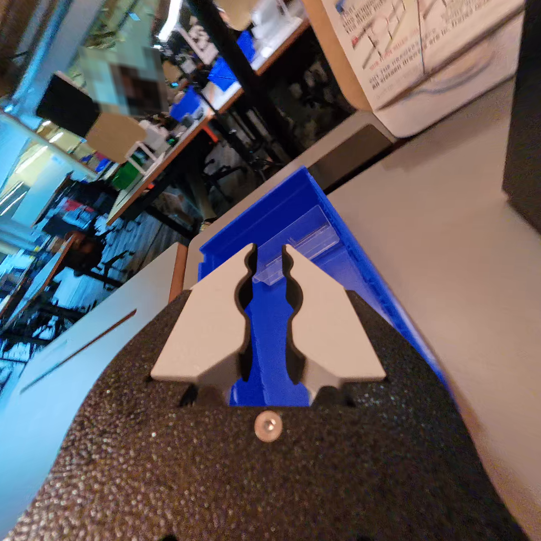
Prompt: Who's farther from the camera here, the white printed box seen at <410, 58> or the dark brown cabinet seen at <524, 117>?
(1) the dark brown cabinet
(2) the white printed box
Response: (2)

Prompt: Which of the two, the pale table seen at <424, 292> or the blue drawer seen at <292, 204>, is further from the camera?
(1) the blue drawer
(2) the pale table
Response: (1)

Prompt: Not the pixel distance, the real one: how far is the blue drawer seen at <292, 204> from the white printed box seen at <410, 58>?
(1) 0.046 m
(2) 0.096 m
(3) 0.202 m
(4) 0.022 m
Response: (3)

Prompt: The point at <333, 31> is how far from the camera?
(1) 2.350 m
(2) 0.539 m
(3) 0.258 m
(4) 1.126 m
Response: (3)

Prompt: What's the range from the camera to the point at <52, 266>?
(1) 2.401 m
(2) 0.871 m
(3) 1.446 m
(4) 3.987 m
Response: (1)

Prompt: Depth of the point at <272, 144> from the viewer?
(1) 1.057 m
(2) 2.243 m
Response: (2)

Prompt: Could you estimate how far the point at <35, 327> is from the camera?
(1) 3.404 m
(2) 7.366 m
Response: (1)

